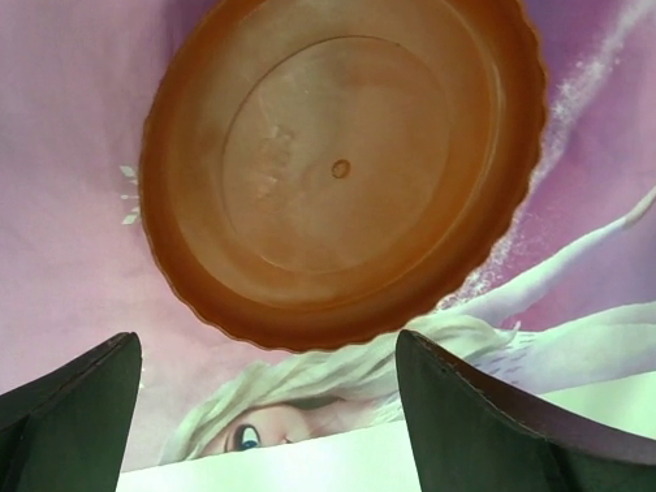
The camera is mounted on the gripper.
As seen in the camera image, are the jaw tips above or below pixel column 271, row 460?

above

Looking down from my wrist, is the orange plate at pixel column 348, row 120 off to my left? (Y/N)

N

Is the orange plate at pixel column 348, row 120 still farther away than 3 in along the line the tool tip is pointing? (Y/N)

Y

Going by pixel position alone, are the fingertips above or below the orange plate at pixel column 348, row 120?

below

